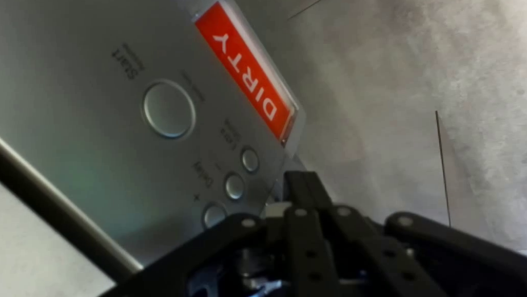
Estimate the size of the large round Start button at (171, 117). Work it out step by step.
Real size ~ 2.1 cm
Endpoints: (157, 82), (179, 137)
Apparent size = sqrt((179 - 157)**2 + (137 - 82)**2) = 59 px
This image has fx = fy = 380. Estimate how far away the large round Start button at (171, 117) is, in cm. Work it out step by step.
Distance = focal length * real size / apparent size = 380 * 2.1 / 59 = 13.5 cm
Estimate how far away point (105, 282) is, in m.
0.110
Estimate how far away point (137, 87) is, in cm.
12.9
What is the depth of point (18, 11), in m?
0.107
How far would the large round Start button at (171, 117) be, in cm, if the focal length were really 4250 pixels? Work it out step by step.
Distance = focal length * real size / apparent size = 4250 * 2.1 / 59 = 151.3 cm
